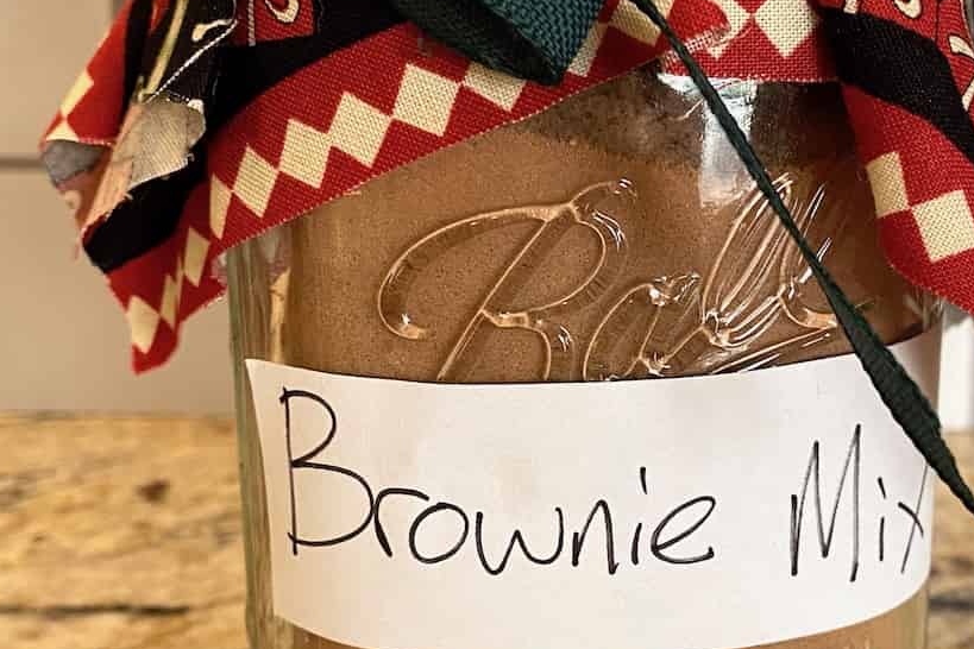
what depth is the ribbon tail @ x=839, y=303 at
Answer:
~29.3 cm.
I'd like the distance from the camera to the white paper label.
Answer:
~31.6 cm.
